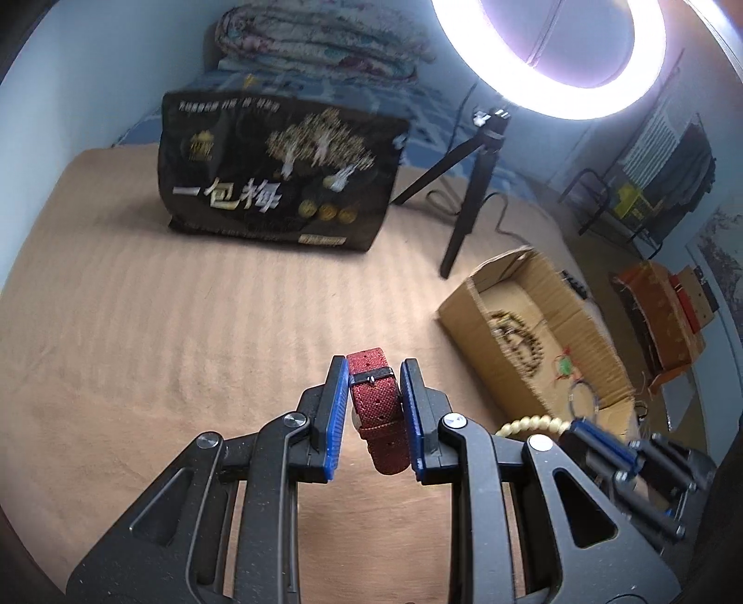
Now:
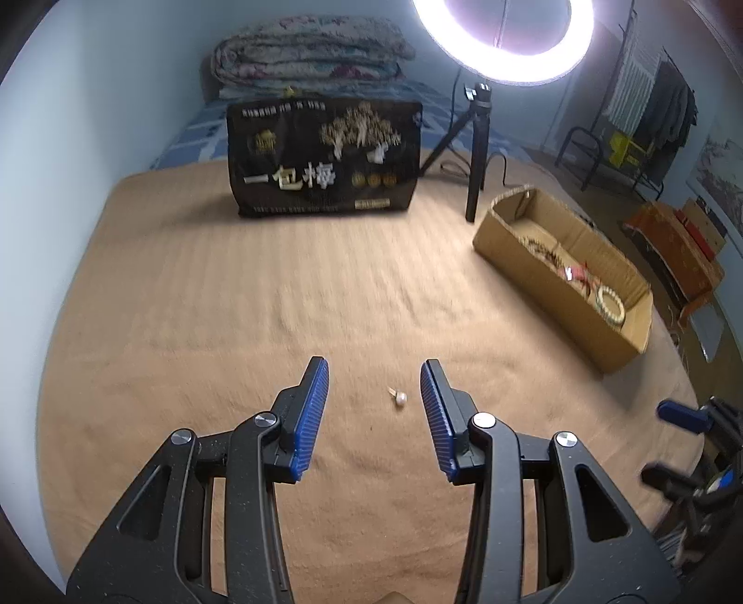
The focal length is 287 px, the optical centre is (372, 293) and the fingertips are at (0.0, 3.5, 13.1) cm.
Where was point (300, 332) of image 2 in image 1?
[196, 404]
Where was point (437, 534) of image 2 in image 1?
out of view
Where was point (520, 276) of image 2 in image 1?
[484, 371]
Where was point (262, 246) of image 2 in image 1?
[182, 276]
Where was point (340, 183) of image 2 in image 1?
[285, 209]
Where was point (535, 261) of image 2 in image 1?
[507, 363]
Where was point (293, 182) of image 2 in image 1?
[228, 201]
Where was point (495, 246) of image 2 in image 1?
[462, 328]
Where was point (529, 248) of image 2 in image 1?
[503, 341]
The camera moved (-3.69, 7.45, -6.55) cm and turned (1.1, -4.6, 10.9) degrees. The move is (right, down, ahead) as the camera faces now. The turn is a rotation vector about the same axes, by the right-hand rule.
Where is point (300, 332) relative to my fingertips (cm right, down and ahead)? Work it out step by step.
In image 1: (196, 404)
Lens distortion: too large to triangulate
Estimated depth ≈ 24.9 cm
Right of the camera ≈ -6.4 cm
Down from the camera ≈ 3.5 cm
Offset = (right, down, depth) − fingertips = (-6.4, 3.5, 24.9) − (0.0, 3.5, 13.1) = (-6.4, 0.0, 11.8) cm
Would the fingertips close on that exact spot? no
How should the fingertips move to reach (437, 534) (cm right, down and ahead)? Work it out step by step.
In image 1: out of view, so can't triangulate
Estimated depth ≈ 15.5 cm
Right of the camera ≈ 4.9 cm
Down from the camera ≈ 18.1 cm
Offset = (right, down, depth) − fingertips = (4.9, 18.1, 15.5) − (0.0, 3.5, 13.1) = (4.9, 14.6, 2.4) cm
Would the fingertips close on that exact spot? no
